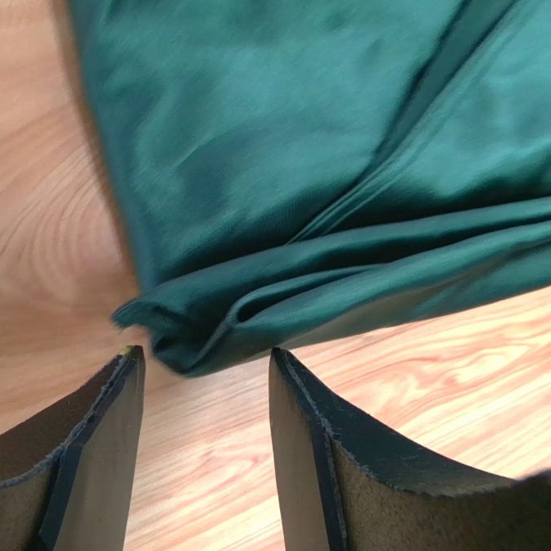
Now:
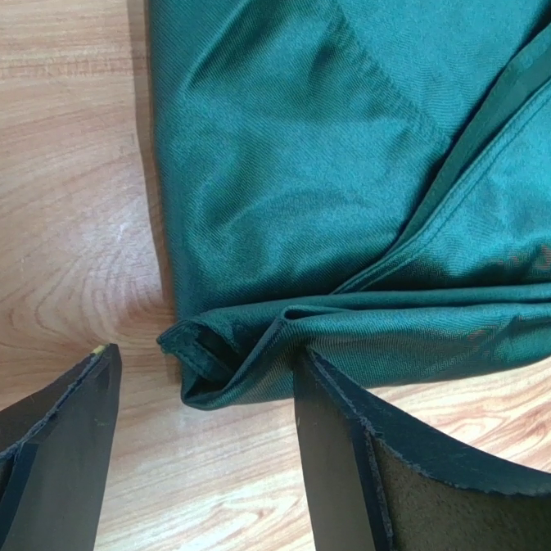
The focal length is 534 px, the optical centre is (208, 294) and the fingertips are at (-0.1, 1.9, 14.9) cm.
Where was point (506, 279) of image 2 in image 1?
[514, 193]
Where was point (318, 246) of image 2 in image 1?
[279, 181]
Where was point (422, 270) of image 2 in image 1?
[406, 194]
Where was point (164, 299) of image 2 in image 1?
[120, 251]
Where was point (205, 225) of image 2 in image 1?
[150, 170]
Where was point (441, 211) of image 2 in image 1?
[425, 126]
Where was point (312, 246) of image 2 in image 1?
[273, 181]
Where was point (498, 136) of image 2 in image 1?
[494, 32]
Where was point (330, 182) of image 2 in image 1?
[290, 107]
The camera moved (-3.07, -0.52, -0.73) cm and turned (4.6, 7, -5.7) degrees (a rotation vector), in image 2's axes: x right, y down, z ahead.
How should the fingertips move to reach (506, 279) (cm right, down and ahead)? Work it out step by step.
Match in image 1: (514, 193)
Lens distortion: small
Without the rotation = (514, 193) rotated by (-4.6, -7, 5.7) degrees = (436, 267)
Disparity in x = 436 - 506 = -70 px
Pixels from centre = 436 - 208 = 228 px
Depth = (focal length · move right - pixels from centre · move ahead) / disparity = (534 · (-3.07) - 228 · (-0.73)) / (-70) = (-1639.38 - (-166.44)) / (-70) = -1472.94 / (-70) = 21.0 cm
Right of the camera = (x - centre x) · depth / focal length = (506 - 208) · 21.0 / 534 = 11.7 cm
Down from the camera = (y - centre y) · depth / focal length = (279 - 294) · 21.0 / 534 = -0.6 cm
From the fingertips = (right, down, depth) - fingertips = (11.7, -0.6, 21.0) - (-0.1, 1.9, 14.9) = (11.8, -2.5, 6.1) cm
Between the fingers? no
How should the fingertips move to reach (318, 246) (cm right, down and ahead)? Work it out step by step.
Match in image 1: (279, 181)
Lens distortion: small
Without the rotation = (279, 181) rotated by (-4.6, -7, 5.7) degrees = (221, 230)
Disparity in x = 221 - 318 = -97 px
Pixels from centre = 221 - 208 = 13 px
Depth = (focal length · move right - pixels from centre · move ahead) / disparity = (534 · (-3.07) - 13 · (-0.73)) / (-97) = (-1639.38 - (-9.49)) / (-97) = -1629.89 / (-97) = 16.8 cm
Right of the camera = (x - centre x) · depth / focal length = (318 - 208) · 16.8 / 534 = 3.5 cm
Down from the camera = (y - centre y) · depth / focal length = (246 - 294) · 16.8 / 534 = -1.5 cm
From the fingertips = (right, down, depth) - fingertips = (3.5, -1.5, 16.8) - (-0.1, 1.9, 14.9) = (3.6, -3.4, 1.9) cm
Between the fingers? no
